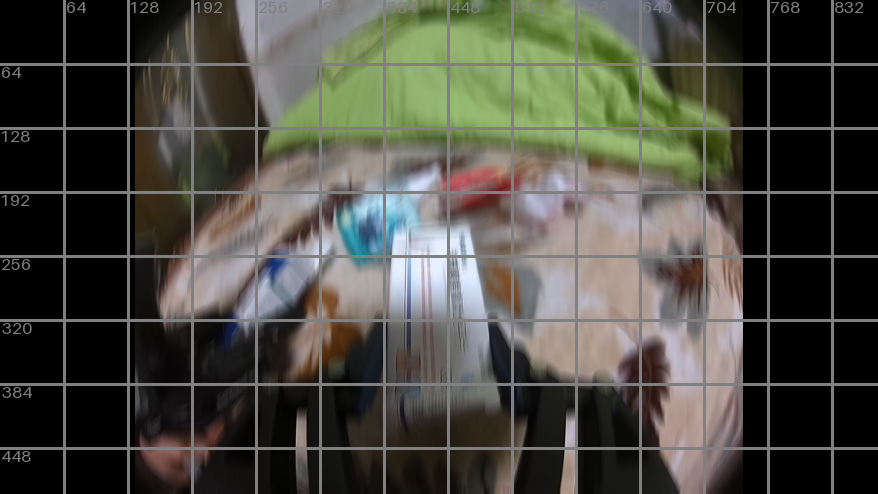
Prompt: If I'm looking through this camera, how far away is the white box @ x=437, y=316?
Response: Roughly 11.7 cm.

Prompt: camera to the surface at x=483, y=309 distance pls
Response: Roughly 11.7 cm.

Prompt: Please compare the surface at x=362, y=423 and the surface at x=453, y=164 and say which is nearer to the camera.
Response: The surface at x=362, y=423.

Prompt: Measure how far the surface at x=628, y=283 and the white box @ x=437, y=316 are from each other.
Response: Roughly 18.1 cm.

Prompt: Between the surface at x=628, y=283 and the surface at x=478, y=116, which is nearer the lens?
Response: The surface at x=628, y=283.

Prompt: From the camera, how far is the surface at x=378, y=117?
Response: Roughly 40.7 cm.

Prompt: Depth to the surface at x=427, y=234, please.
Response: Roughly 15.1 cm.

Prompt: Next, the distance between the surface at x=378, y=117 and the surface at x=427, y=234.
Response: Roughly 39.8 cm.

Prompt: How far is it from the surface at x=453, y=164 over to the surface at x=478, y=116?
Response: Roughly 13.4 cm.

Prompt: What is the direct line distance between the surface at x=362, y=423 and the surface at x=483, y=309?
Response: Roughly 10.5 cm.

